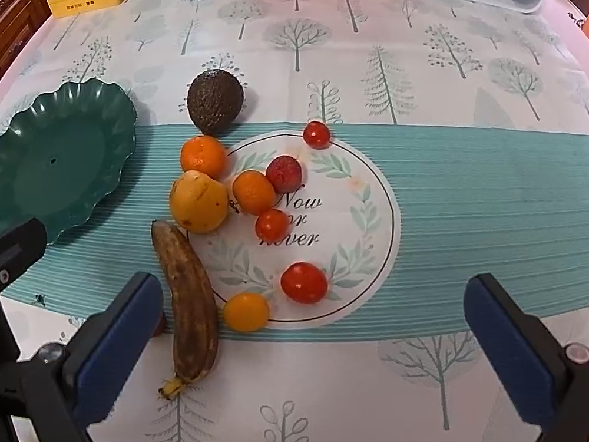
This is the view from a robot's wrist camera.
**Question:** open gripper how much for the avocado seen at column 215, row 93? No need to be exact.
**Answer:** About 6cm.

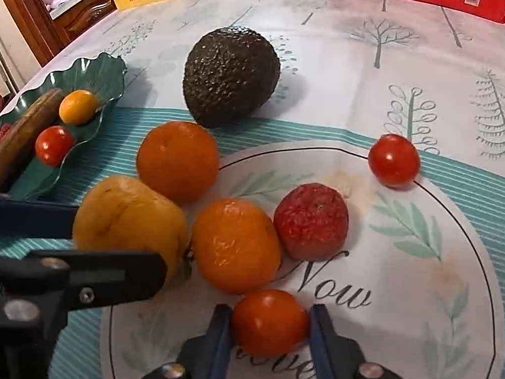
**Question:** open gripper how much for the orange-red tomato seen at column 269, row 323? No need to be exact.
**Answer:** About 3cm.

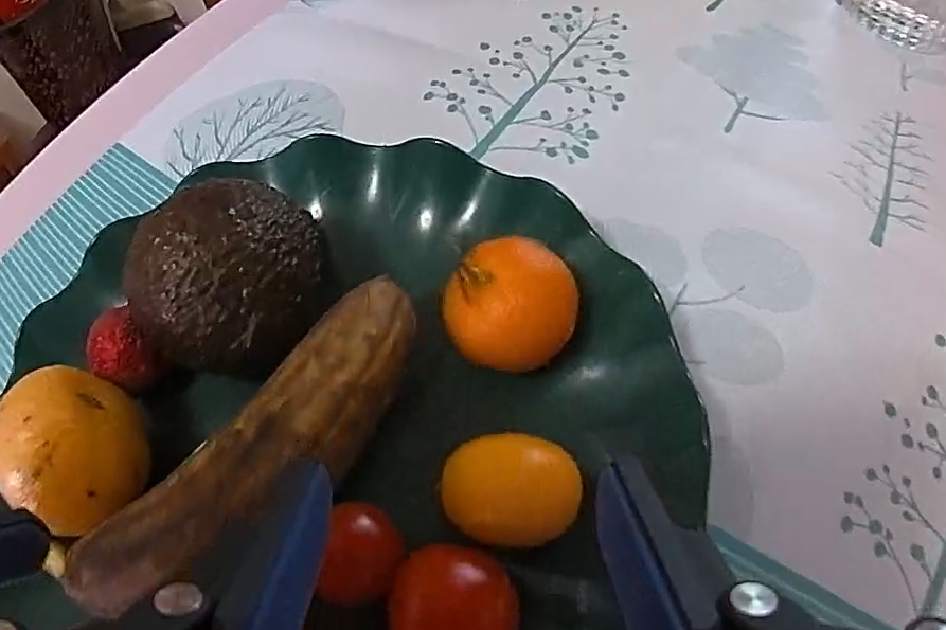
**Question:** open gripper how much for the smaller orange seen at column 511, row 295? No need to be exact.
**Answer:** About 4cm.

